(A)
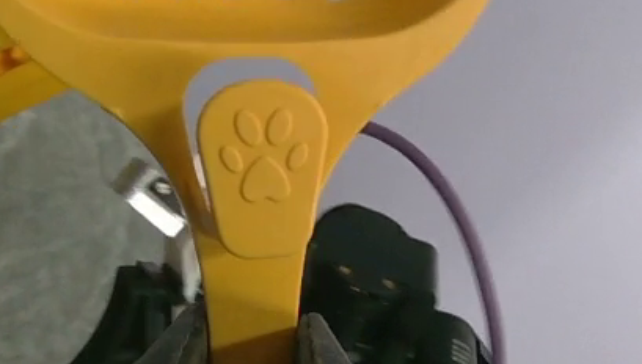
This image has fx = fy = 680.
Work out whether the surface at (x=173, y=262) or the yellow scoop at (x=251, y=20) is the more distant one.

The surface at (x=173, y=262).

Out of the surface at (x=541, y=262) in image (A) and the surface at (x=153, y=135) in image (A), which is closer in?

The surface at (x=153, y=135) in image (A).

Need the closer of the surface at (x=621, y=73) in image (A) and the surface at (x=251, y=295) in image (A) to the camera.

The surface at (x=251, y=295) in image (A).

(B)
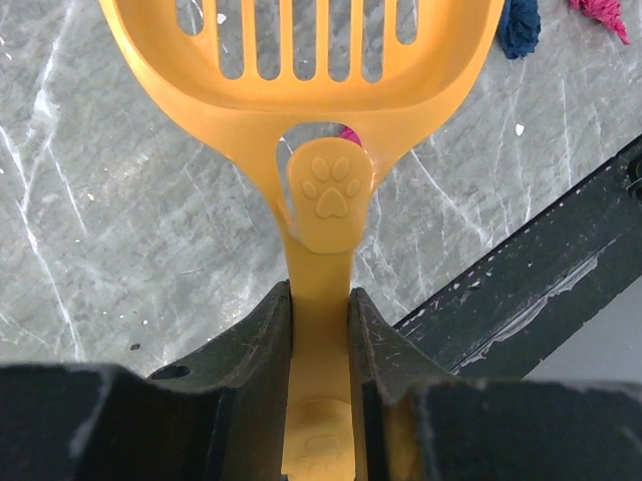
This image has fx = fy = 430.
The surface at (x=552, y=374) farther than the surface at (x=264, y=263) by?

About 76 mm.

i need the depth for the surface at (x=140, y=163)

About 286 mm.

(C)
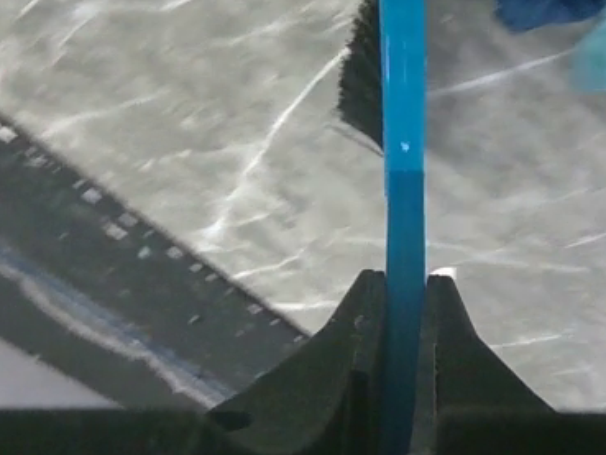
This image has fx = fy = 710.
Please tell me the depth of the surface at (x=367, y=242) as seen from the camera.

About 278 mm.

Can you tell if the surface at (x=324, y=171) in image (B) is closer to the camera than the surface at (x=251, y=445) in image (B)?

Nope.

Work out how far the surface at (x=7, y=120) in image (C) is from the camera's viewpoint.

About 279 mm.

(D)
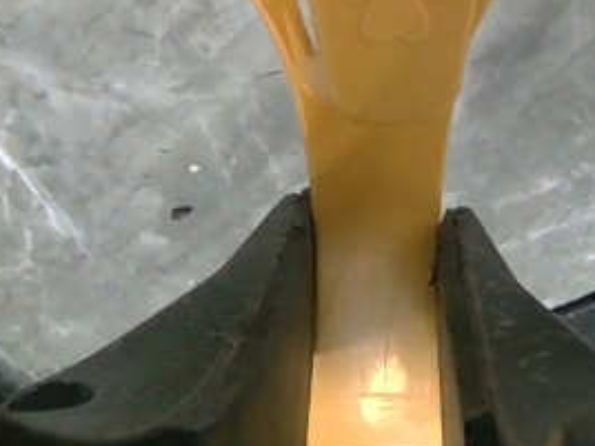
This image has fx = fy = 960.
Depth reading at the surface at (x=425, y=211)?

About 131 mm.

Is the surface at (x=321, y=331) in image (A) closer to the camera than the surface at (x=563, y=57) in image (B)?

Yep.

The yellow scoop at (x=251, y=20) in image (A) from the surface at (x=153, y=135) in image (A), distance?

About 30 mm.

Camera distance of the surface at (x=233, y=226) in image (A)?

About 122 mm.

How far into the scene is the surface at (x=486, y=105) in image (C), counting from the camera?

About 225 mm.

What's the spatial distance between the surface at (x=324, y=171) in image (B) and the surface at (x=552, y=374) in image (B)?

About 376 mm.

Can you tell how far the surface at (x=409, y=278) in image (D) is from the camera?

About 136 mm.

